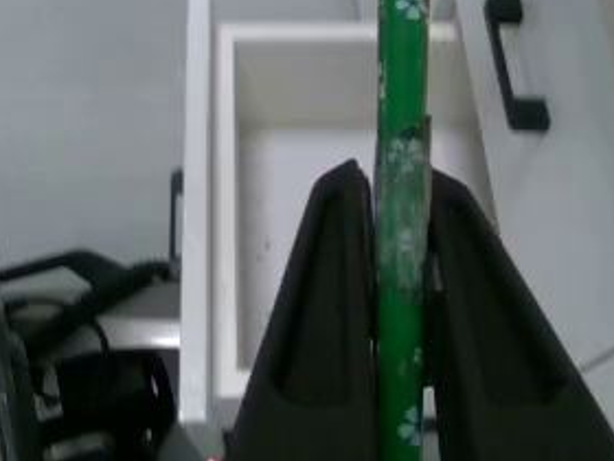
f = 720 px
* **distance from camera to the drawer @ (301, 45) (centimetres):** 64.3
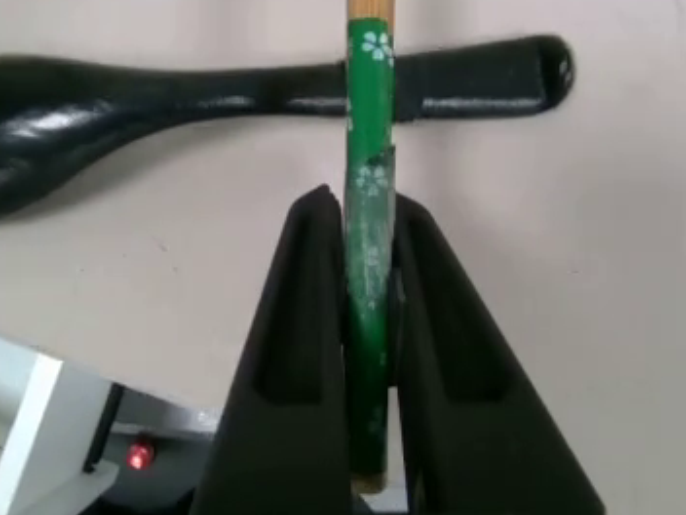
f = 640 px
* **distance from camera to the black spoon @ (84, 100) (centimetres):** 12.9
